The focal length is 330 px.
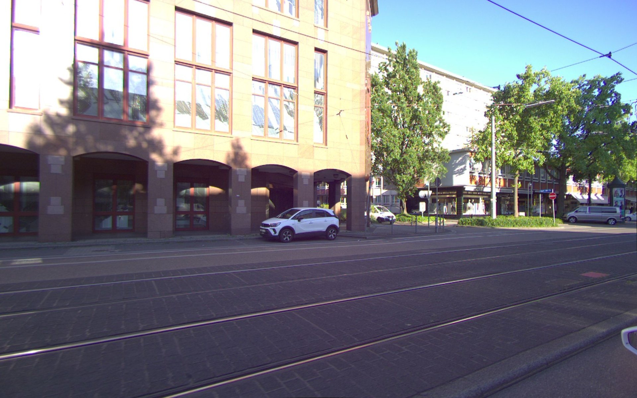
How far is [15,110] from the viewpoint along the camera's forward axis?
12180 millimetres

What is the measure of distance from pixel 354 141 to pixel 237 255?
42.6ft

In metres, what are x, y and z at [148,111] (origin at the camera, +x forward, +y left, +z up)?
(14.49, 7.66, 3.83)

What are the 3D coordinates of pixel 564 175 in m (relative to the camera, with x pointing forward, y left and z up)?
(48.14, -35.91, 3.67)

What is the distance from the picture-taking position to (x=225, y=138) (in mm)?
16177

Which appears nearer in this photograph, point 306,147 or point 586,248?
point 586,248

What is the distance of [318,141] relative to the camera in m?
19.0

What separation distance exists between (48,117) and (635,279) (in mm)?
18460

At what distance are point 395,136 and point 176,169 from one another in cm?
2522

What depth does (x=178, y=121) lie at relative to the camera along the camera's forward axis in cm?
1527

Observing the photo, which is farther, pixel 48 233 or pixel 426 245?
pixel 48 233

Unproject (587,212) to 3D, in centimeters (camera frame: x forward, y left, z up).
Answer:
(3672, -2996, -118)

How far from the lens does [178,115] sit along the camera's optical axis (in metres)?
15.4

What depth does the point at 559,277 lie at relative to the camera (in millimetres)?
6397

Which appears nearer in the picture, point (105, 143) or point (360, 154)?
point (105, 143)

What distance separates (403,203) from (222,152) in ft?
96.1

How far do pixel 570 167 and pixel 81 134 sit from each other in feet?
185

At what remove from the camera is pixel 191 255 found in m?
9.00

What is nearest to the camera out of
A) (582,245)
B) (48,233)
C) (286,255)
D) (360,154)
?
(286,255)

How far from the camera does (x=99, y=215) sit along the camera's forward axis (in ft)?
53.4

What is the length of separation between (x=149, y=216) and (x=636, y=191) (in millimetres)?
93281

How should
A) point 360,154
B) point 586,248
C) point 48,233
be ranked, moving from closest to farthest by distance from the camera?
point 586,248 < point 48,233 < point 360,154

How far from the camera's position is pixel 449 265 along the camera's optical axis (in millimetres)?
7366
